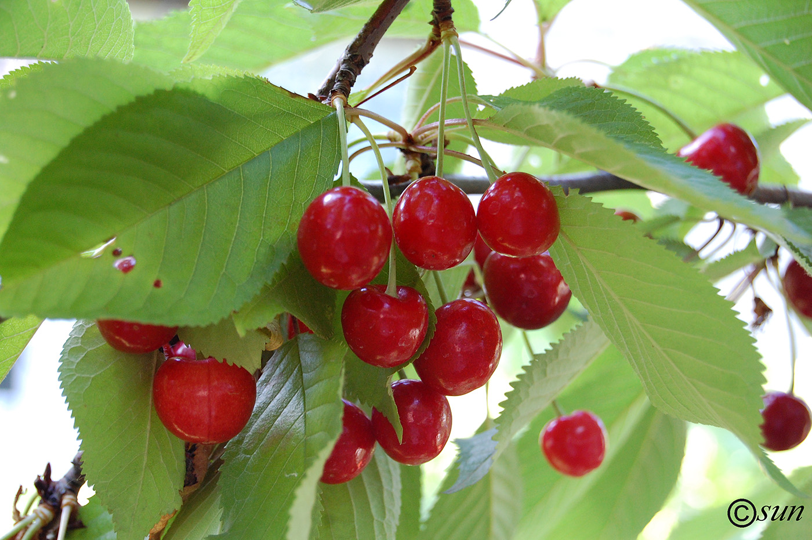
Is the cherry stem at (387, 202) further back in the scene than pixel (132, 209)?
yes

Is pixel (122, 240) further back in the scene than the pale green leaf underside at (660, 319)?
no

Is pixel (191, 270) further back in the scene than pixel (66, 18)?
no

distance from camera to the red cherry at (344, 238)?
14.9 centimetres

